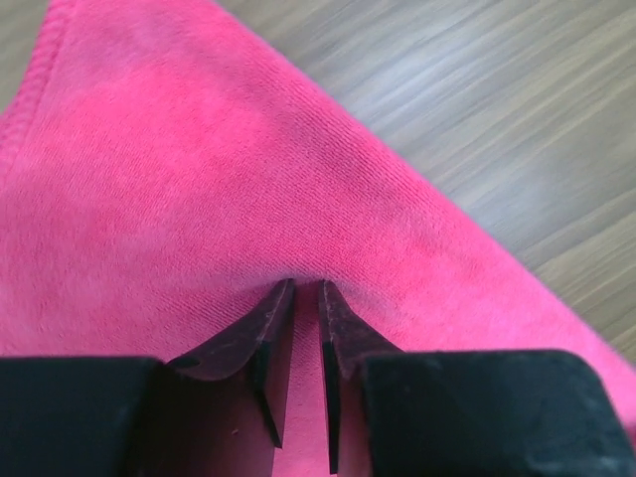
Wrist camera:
<question>Tell me how far into the scene the towel at (199,149) sits, measured from the camera. I need it in cm.</question>
<answer>14.0 cm</answer>
<question>Where along the depth axis is the surface at (421,443), counting from the camera? I need it in cm.</question>
<answer>3.0 cm</answer>
<question>What distance separates the surface at (421,443) from the towel at (199,149)? I need it in cm.</question>
<answer>13.1 cm</answer>
<question>Depth estimate for the surface at (409,308), please. I need it in cm.</question>
<answer>16.5 cm</answer>
